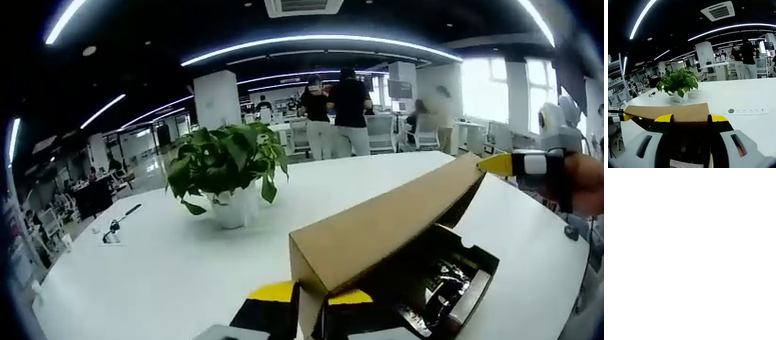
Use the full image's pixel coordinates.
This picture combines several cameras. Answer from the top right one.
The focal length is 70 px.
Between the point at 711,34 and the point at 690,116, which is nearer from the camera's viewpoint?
the point at 690,116

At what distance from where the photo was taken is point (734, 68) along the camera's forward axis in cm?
246.2

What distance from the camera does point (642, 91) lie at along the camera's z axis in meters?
4.320

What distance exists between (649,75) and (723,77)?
17.556 feet

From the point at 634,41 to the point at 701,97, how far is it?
3.659 m

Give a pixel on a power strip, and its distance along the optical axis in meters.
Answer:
(746, 111), 0.321 meters

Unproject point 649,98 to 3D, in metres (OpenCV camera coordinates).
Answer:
(-0.641, 0.226, 0.956)

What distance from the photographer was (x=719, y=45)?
16.591 ft

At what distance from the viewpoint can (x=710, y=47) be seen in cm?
502.9

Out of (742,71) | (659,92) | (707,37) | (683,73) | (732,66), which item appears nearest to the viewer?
(683,73)

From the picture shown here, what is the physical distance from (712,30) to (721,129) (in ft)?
13.991

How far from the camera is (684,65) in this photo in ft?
18.141

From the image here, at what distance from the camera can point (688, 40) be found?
12.706 ft

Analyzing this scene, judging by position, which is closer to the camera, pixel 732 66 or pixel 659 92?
pixel 659 92

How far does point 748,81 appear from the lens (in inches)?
25.50

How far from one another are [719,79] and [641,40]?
3.995m

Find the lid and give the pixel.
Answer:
(669, 112)

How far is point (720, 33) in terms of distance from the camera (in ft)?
12.041

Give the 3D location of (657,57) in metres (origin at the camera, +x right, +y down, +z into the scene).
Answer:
(-2.727, -2.043, 5.070)
